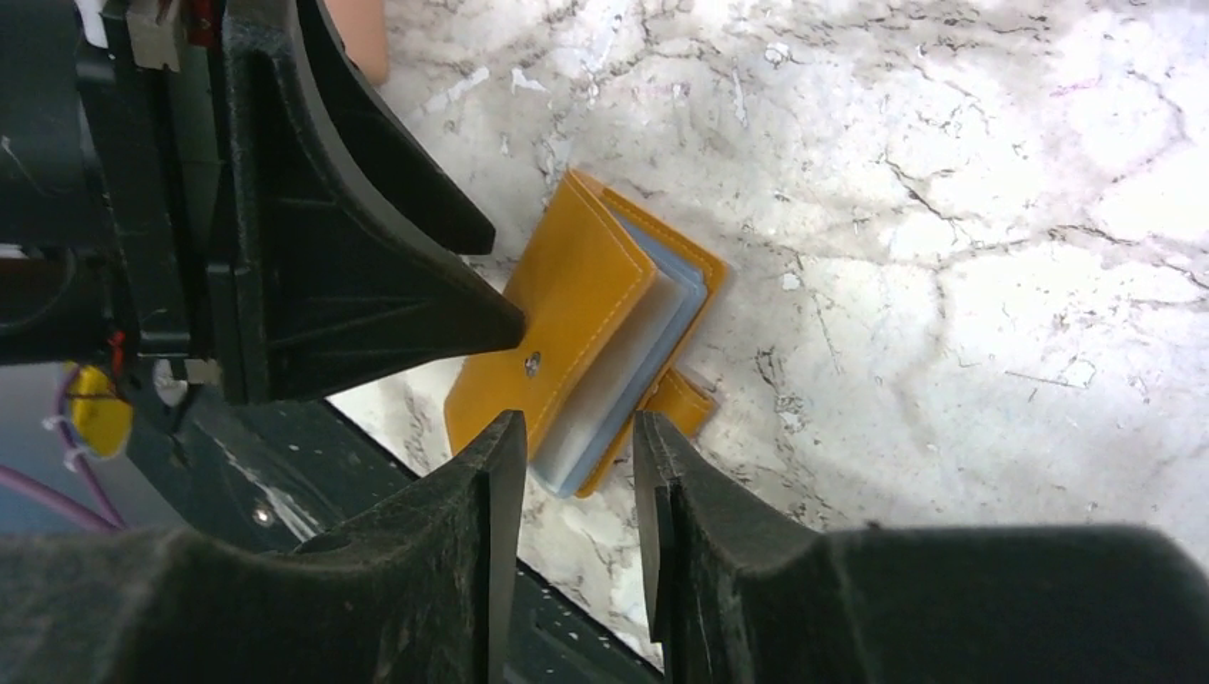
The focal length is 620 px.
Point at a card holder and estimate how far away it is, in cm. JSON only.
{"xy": [615, 284], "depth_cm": 17.0}
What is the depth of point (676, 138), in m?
0.216
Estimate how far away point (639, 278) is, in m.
0.163
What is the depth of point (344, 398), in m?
0.300
